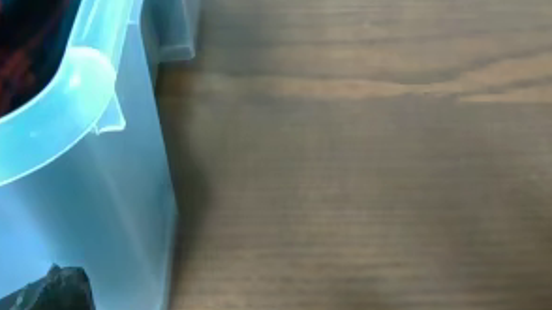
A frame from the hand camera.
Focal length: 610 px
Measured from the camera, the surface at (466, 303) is 9.5 in away.
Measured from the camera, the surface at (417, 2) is 14.7 in away.
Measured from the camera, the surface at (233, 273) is 10.5 in away.
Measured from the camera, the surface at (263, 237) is 10.9 in away.
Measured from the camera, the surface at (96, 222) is 7.6 in away.
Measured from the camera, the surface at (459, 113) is 12.1 in away.
